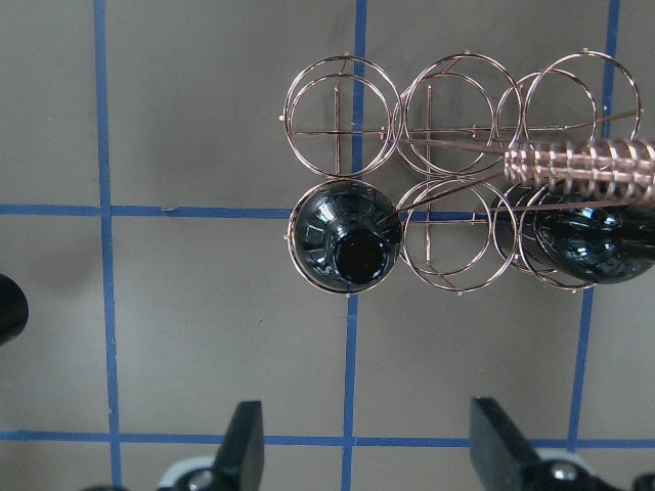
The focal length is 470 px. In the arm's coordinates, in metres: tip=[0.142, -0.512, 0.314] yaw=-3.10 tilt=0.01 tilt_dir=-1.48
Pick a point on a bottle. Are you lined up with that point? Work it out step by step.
Bottle: pixel (344, 234)
Spot straight below the gripper: (342, 276)
Gap right in the image ≈ -0.005 m
Gap up in the image ≈ 0.058 m
Image right, in the arm's axes = (cos(yaw), sin(yaw)) = (cos(-3.10), sin(-3.10)) = (-0.999, -0.042)
Image up, in the arm's axes = (-sin(yaw), cos(yaw)) = (0.042, -0.999)
Move = gap right × image right + gap up × image up = -0.005 × (-0.999, -0.042) + 0.058 × (0.042, -0.999) = (0.007, -0.058) m
Goal = tip + move = (0.142, -0.512) + (0.007, -0.058) = (0.149, -0.570) m
Length of the move = √(0.007² + (-0.058)²) = 0.058 m
Lined up (within 0.02 m)? 0.058 ≥ 0.02, so no
